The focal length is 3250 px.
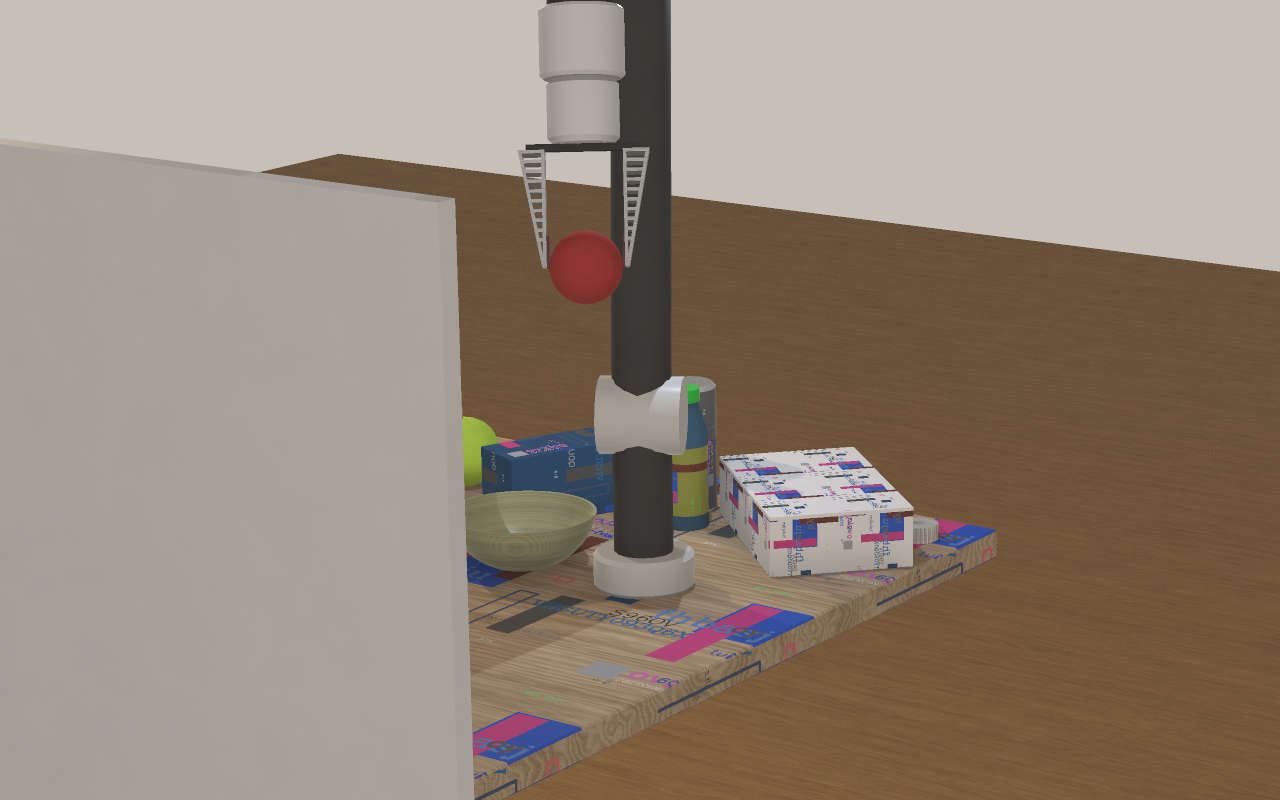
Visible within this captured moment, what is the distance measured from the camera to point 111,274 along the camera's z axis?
8.765ft

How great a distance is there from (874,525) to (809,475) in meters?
0.133

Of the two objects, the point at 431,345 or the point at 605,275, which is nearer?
the point at 431,345

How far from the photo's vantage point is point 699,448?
321.9 centimetres

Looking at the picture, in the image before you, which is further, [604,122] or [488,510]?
[488,510]

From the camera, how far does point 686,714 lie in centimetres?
491.0

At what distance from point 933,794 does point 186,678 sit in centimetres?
204.5

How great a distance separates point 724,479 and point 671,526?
225 mm

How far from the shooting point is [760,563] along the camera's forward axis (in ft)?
10.247

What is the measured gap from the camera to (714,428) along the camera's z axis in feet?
10.756

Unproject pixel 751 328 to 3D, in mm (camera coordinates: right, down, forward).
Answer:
(251, -161, 7325)

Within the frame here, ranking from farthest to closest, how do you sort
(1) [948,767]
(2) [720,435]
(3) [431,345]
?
(2) [720,435]
(1) [948,767]
(3) [431,345]

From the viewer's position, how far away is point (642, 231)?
297.6 centimetres

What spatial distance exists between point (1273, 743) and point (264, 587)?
246.5cm

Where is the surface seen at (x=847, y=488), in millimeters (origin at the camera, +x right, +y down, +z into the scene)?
(202, 86, 3158)

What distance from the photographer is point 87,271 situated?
8.819 feet

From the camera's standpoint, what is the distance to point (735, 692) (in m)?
5.001
